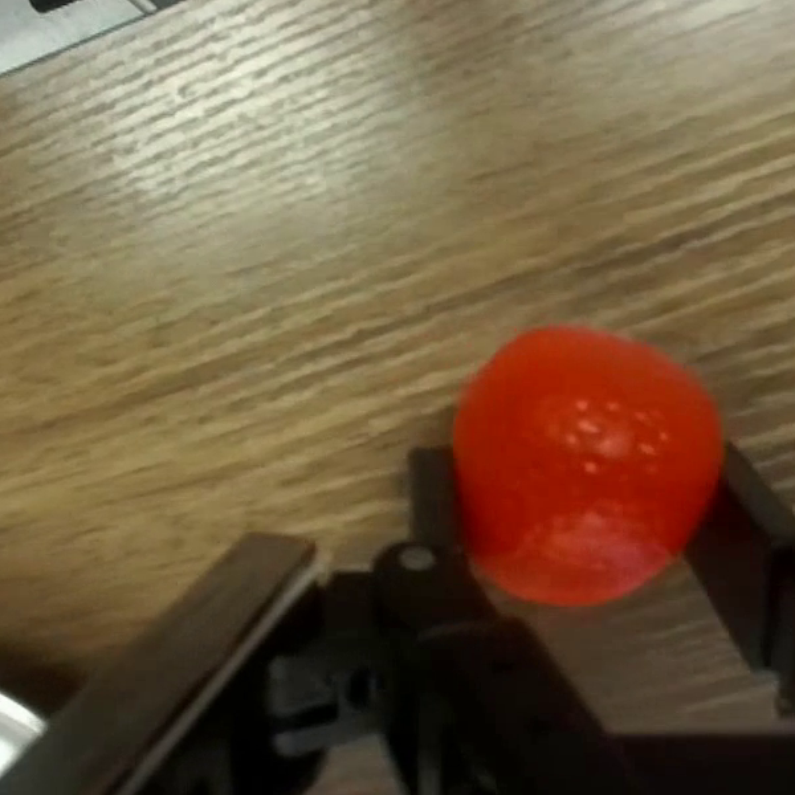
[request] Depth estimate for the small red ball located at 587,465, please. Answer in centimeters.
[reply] approximately 14.4 cm
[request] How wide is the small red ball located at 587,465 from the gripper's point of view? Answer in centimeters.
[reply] approximately 4.2 cm
